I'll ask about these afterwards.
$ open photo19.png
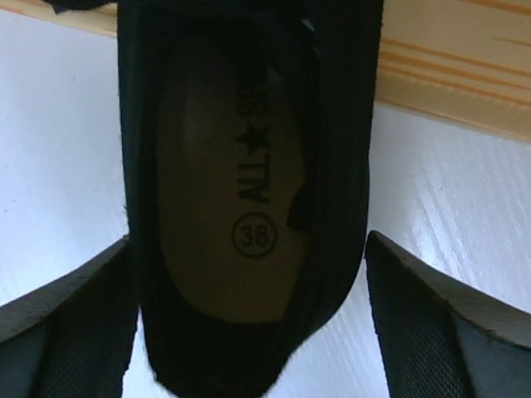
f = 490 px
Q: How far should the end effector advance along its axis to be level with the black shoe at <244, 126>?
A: 1.5 centimeters
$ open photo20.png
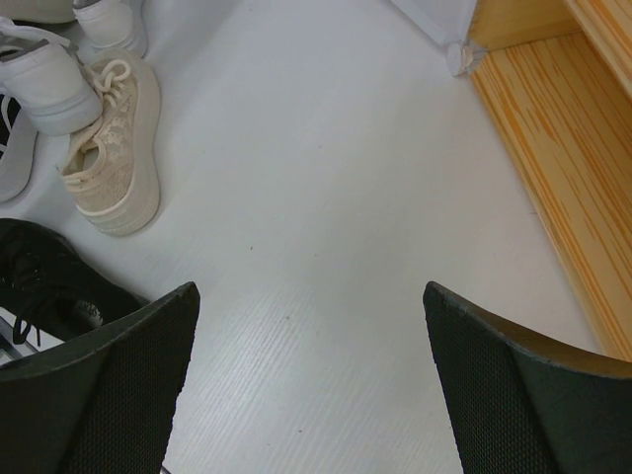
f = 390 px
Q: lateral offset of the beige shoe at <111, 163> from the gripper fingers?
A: Left 20.1 centimeters
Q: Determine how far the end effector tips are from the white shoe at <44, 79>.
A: 37.8 centimeters
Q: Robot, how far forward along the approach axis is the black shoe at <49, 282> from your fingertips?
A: 11.9 centimeters
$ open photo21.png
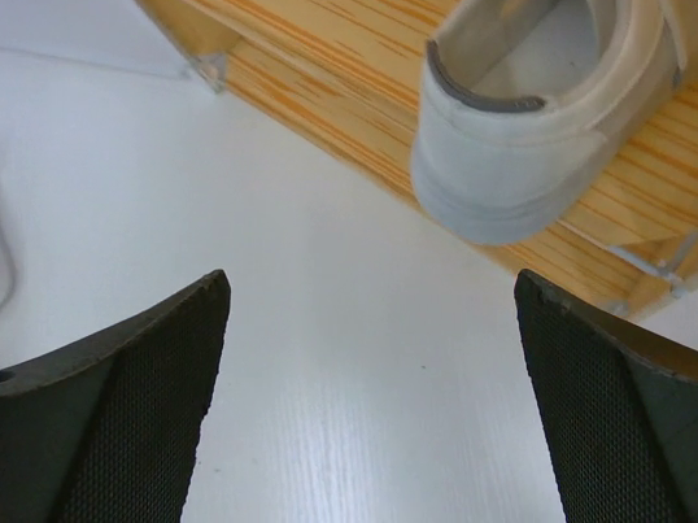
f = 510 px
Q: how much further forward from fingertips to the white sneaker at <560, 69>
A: 10.5 centimeters
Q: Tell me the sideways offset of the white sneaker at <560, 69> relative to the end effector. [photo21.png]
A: Right 8.1 centimeters
